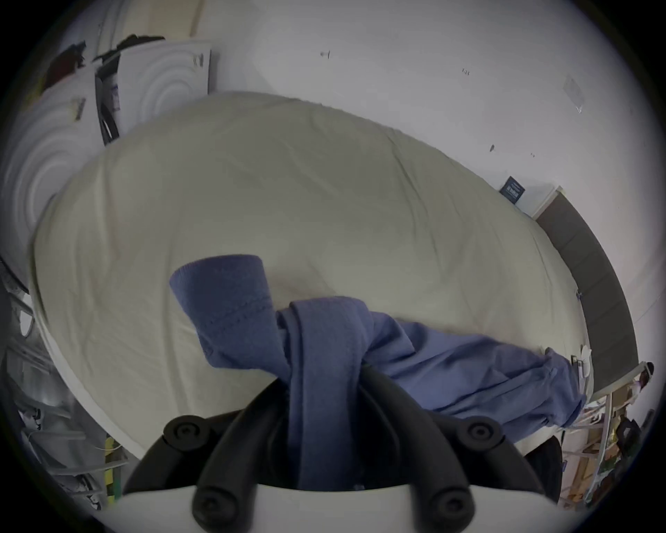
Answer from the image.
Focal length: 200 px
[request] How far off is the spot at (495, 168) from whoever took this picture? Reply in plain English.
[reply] The camera is separated from the spot at (495, 168) by 75.5 cm.
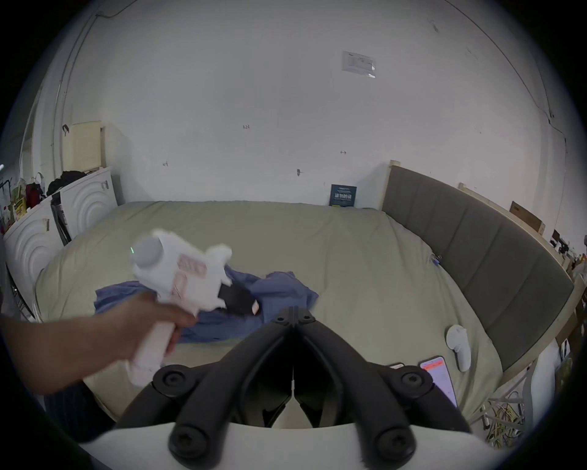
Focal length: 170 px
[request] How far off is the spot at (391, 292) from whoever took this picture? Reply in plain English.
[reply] The camera is separated from the spot at (391, 292) by 42.7 cm.
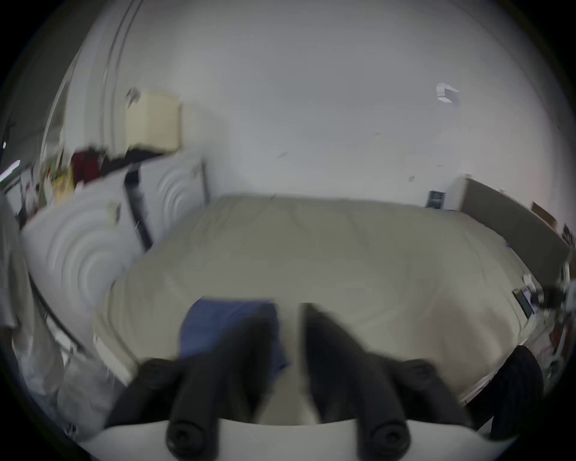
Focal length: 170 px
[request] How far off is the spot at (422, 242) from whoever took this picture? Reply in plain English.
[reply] The camera is separated from the spot at (422, 242) by 58.6 cm.
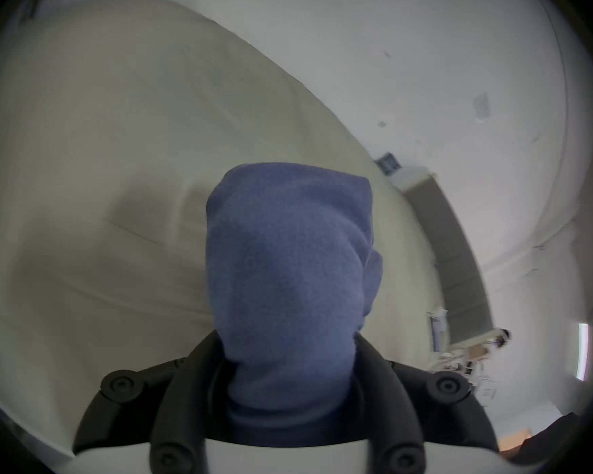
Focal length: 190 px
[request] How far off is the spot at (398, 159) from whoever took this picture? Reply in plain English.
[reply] The camera is separated from the spot at (398, 159) by 114.1 cm.
